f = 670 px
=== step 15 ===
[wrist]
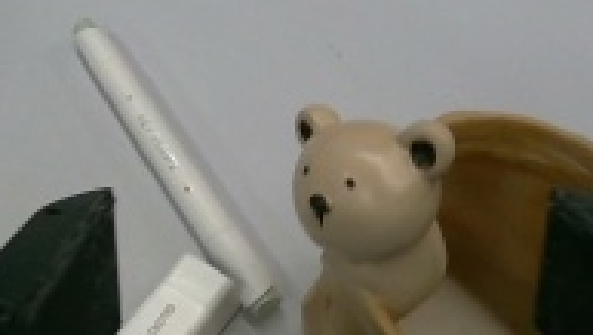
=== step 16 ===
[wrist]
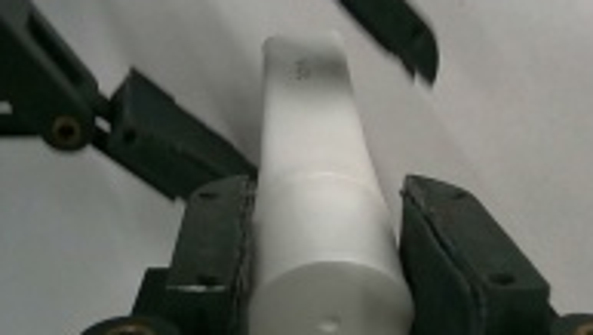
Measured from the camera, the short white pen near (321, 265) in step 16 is 7.7 cm away.
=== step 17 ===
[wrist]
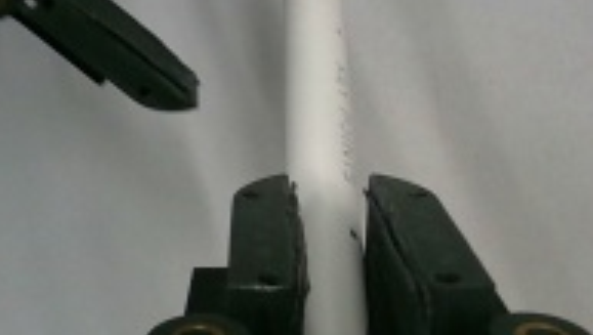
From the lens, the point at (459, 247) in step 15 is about 18.2 cm away.
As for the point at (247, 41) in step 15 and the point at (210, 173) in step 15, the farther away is the point at (247, 41) in step 15.
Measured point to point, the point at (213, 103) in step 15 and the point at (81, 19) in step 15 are 7.7 cm apart.
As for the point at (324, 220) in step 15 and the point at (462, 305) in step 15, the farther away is the point at (462, 305) in step 15.
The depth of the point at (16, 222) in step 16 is 17.7 cm.
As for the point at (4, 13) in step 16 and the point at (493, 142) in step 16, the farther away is the point at (493, 142) in step 16.
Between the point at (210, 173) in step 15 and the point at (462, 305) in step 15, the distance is 9.9 cm.
